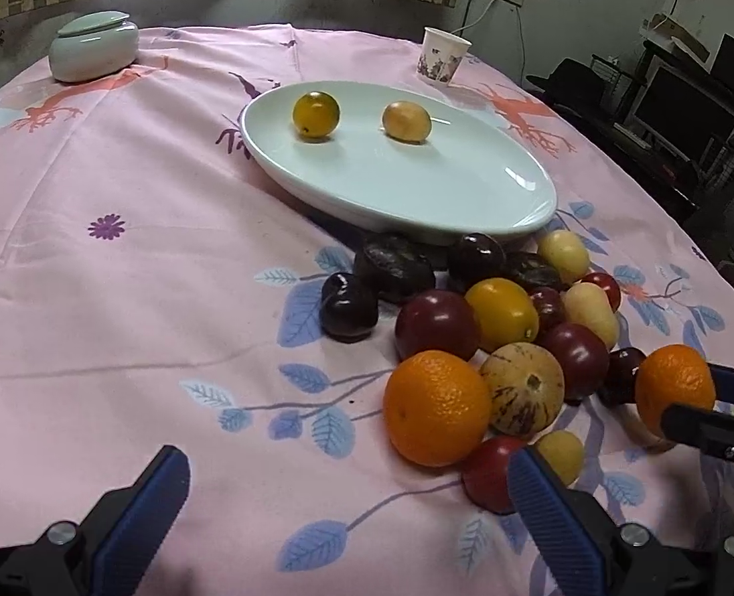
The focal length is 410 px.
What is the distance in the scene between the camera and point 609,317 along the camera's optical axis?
0.671 feet

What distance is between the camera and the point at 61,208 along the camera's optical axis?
0.717ft

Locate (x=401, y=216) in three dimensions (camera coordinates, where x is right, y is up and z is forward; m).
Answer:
(0.019, 0.044, 0.218)

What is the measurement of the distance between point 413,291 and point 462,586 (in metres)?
0.136

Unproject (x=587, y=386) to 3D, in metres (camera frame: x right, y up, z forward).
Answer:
(0.109, -0.041, 0.179)

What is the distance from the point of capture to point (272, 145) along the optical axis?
295mm

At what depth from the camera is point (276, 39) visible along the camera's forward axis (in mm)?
577

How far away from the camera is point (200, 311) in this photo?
0.618 ft

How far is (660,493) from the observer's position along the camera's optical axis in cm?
14.0

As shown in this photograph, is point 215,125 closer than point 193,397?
No

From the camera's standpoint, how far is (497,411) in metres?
0.162

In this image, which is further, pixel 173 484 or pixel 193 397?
pixel 193 397

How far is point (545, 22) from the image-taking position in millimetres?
1155

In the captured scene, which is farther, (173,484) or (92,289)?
(92,289)

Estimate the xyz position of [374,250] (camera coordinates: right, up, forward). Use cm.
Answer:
(0.4, 2.4, 21.0)

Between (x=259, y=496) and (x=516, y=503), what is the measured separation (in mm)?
87

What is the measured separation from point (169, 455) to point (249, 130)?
23.9cm

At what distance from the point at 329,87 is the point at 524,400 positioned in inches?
13.29

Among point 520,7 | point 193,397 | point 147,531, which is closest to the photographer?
point 147,531

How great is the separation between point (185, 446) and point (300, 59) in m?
0.561

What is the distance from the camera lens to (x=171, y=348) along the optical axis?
0.553ft

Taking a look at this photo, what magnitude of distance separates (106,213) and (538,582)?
11.91 inches

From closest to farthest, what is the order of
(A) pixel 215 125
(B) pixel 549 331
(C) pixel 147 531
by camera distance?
(C) pixel 147 531 < (B) pixel 549 331 < (A) pixel 215 125
